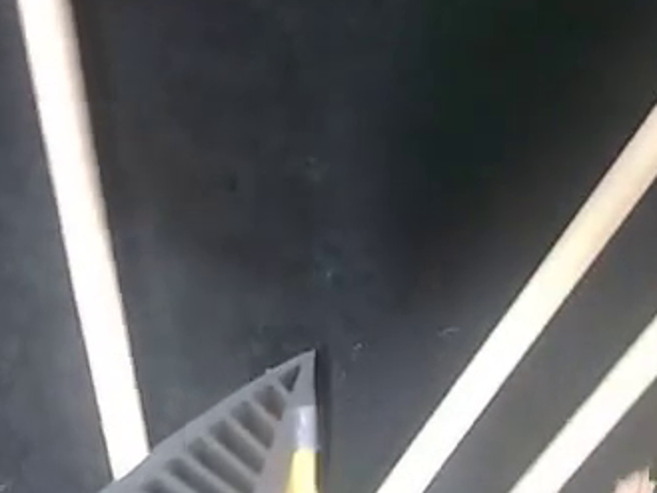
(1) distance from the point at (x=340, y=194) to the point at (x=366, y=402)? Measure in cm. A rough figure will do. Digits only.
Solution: 4
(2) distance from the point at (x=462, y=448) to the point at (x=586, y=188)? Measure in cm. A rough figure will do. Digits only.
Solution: 5
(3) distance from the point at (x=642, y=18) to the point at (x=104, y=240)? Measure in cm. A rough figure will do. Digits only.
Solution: 9
